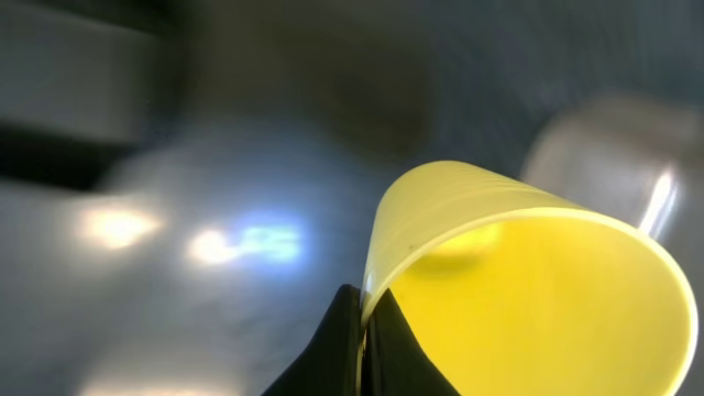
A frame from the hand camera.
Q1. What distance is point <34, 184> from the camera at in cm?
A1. approx. 20.9 cm

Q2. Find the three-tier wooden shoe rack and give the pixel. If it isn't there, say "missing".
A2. missing

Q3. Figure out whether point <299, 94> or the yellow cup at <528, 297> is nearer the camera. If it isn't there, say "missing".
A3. the yellow cup at <528, 297>

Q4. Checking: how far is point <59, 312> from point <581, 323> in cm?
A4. approx. 28.6 cm

